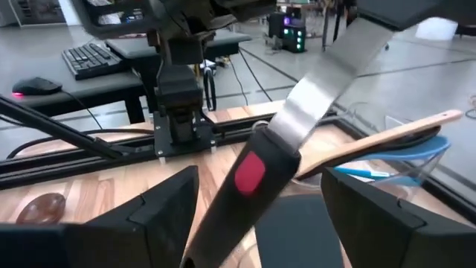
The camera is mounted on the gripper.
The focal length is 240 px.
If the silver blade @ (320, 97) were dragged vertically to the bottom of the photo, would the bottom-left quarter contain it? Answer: no
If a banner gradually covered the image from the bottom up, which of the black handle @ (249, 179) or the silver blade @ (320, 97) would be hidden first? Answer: the black handle
